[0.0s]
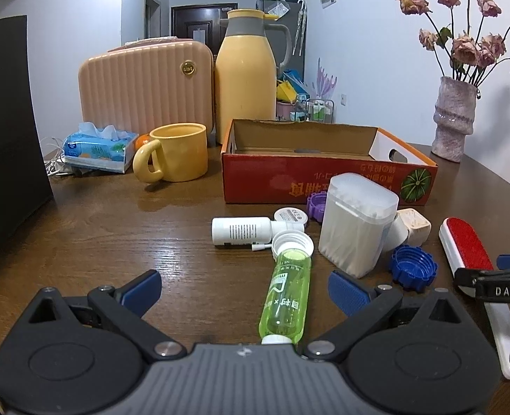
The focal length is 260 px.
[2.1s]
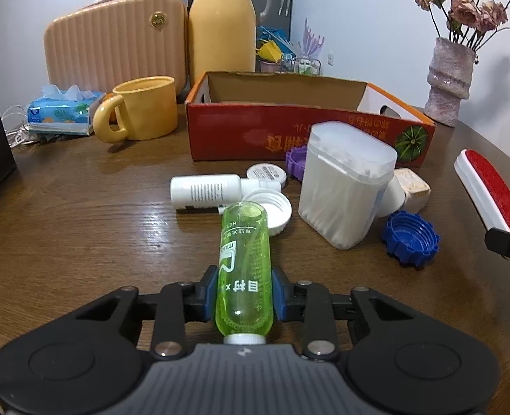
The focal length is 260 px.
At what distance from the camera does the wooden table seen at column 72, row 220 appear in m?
0.21 metres
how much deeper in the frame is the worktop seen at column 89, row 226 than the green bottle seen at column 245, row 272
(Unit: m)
0.07 metres
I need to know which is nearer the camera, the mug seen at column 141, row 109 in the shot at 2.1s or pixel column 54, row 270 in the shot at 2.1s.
pixel column 54, row 270 in the shot at 2.1s
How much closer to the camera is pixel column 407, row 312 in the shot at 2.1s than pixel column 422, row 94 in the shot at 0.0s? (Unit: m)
0.86 metres
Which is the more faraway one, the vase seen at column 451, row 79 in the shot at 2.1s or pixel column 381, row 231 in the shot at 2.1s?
the vase seen at column 451, row 79 in the shot at 2.1s
